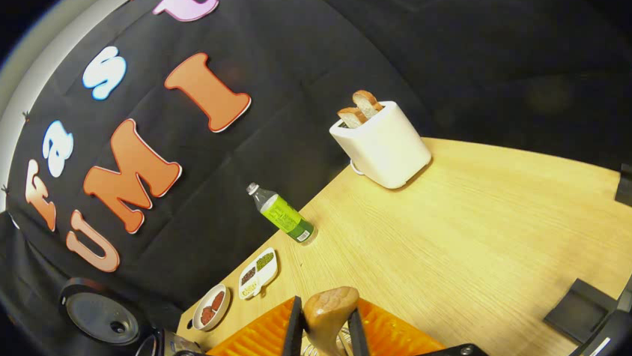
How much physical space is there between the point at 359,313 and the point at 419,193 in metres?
0.358

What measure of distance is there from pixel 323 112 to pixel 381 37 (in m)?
0.359

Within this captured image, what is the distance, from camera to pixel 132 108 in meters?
0.588

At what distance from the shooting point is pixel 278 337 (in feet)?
0.289

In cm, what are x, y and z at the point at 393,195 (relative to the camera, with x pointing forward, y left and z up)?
(48.2, -16.3, -4.0)

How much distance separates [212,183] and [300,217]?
0.346 meters

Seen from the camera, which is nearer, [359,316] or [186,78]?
[359,316]

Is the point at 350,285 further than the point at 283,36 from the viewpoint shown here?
No

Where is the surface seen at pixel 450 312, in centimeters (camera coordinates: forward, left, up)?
(20.0, -15.4, -17.0)

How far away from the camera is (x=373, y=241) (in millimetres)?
413

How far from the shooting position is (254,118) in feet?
2.289

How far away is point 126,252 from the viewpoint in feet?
2.265

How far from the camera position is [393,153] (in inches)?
16.07

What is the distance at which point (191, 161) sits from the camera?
68.2cm

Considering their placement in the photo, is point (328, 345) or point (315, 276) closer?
point (328, 345)

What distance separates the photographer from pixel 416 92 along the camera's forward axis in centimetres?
74.4

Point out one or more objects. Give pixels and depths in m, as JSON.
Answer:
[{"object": "wooden spoon", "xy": [331, 312], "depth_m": 0.106}, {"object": "round dish", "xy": [210, 306], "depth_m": 0.615}, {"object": "white toaster", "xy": [382, 142], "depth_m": 0.398}, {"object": "wooden table", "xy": [482, 231], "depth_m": 0.253}, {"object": "small divided tray", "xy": [258, 271], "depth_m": 0.588}, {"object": "green bottle", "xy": [284, 214], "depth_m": 0.534}]

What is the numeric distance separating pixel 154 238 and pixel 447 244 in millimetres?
896
